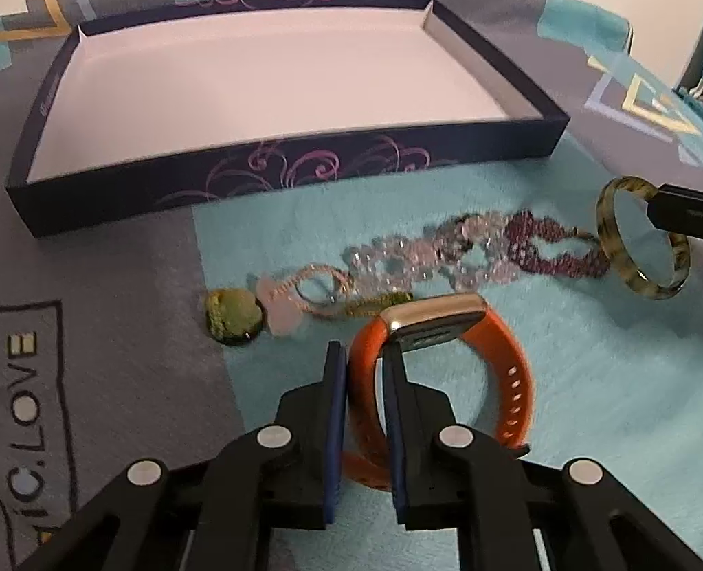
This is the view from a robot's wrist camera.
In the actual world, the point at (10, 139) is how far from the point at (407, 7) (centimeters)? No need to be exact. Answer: 32 centimeters
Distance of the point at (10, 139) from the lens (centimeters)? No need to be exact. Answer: 19 centimeters
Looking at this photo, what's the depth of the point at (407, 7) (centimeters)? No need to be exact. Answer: 30 centimeters
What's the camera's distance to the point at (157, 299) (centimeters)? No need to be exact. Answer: 15 centimeters
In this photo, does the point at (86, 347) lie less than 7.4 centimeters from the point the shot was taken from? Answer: no
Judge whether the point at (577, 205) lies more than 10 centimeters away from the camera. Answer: yes
